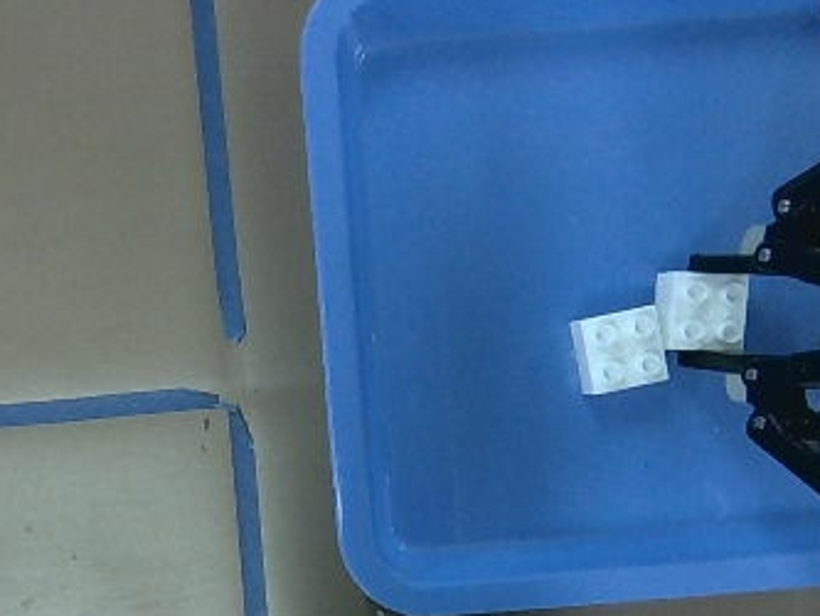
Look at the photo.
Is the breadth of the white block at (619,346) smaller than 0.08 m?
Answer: Yes
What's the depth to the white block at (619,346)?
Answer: 0.476 m
